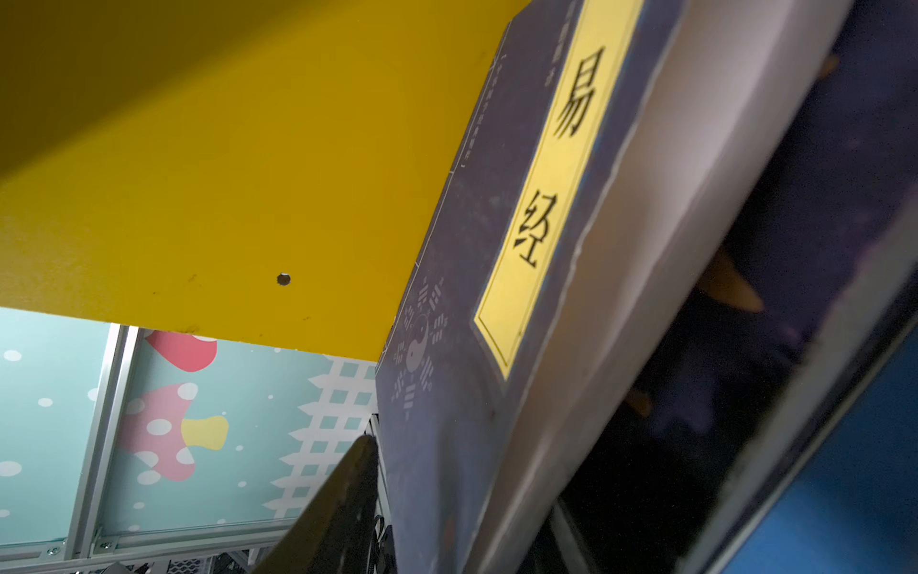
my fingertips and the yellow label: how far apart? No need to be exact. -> 4 inches
